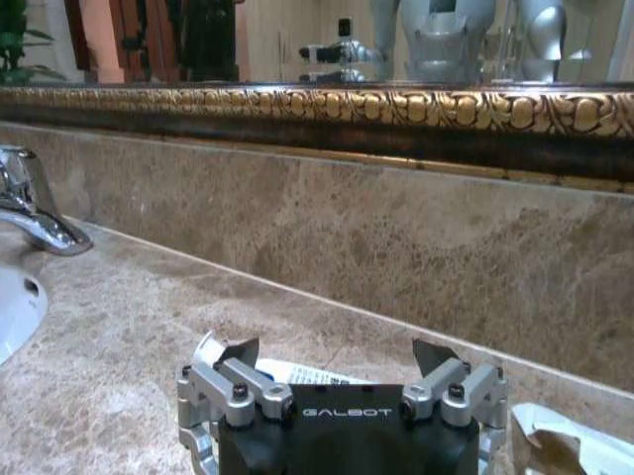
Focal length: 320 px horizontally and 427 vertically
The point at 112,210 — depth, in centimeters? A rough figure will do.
About 55 cm from the camera.
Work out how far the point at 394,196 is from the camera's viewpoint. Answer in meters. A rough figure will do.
Approximately 0.31 m.
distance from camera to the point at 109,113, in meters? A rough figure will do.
It's 0.50 m away.
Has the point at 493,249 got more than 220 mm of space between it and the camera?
yep
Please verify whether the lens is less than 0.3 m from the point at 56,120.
nope
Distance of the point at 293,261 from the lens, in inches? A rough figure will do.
Around 15 in.
